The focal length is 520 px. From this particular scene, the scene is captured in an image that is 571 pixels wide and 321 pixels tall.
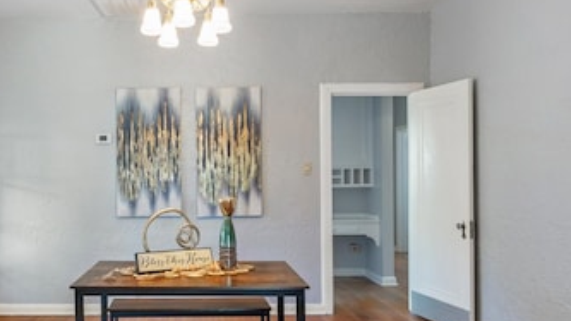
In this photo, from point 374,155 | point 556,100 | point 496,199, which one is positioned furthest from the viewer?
point 374,155

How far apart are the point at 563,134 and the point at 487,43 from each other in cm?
109

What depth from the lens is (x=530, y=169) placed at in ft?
12.3

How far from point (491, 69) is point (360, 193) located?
114 inches

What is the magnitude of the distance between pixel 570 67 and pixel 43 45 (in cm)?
403

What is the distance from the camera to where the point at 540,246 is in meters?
3.61

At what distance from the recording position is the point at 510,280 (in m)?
3.94

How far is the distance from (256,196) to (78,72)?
6.56ft

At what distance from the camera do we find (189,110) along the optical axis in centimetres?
476

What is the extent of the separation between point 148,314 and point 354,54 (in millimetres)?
3147

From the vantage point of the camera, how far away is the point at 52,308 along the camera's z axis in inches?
176

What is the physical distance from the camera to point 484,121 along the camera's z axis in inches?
169

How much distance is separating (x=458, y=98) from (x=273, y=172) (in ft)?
5.31

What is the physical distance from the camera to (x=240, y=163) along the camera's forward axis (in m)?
4.81

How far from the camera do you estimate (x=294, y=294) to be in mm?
2513

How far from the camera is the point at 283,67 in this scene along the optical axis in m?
4.94

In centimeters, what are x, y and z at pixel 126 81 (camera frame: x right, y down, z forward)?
(-148, -73, 468)

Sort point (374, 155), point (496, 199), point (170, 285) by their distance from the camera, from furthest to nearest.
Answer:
point (374, 155)
point (496, 199)
point (170, 285)

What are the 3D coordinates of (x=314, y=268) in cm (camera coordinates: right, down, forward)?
(24, 100, 490)

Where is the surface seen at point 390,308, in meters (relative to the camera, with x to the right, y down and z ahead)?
(0.96, 1.42, 5.22)

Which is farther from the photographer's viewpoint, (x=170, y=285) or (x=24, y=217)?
(x=24, y=217)

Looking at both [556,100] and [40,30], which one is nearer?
[556,100]

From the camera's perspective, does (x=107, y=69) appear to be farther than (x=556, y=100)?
Yes
